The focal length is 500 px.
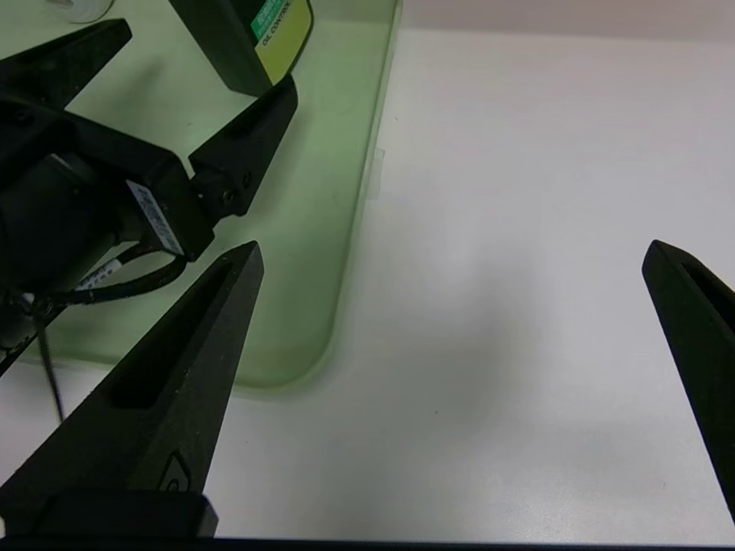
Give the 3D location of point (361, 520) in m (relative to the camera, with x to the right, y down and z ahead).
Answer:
(-0.002, 0.110, 0.223)

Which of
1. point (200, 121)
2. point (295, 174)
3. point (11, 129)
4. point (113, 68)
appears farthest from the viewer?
point (113, 68)

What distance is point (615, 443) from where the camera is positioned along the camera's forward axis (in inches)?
8.53

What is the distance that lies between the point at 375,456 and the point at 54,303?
14.4 centimetres

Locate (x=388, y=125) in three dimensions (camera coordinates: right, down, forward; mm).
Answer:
(13, -89, 296)

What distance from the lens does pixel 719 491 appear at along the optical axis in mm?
203

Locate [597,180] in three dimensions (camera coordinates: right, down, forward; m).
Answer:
(0.126, -0.052, 0.264)

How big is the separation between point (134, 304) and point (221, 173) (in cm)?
11.5

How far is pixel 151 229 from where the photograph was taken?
201mm

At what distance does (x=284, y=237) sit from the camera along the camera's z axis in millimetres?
277

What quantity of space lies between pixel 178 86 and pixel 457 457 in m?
0.28

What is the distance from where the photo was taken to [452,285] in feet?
0.84

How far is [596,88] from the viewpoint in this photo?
285mm

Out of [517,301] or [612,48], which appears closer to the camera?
[517,301]

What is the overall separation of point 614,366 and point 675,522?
0.07 m

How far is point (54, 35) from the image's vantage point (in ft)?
1.15

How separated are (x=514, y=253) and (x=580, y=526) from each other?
131 millimetres

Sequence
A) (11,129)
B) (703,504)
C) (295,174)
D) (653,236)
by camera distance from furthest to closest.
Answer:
(295,174) > (653,236) > (703,504) > (11,129)

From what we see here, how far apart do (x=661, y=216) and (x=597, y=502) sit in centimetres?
14.8

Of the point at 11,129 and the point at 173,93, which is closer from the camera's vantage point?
the point at 11,129

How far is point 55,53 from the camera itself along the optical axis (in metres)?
0.24

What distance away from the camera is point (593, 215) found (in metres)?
0.26
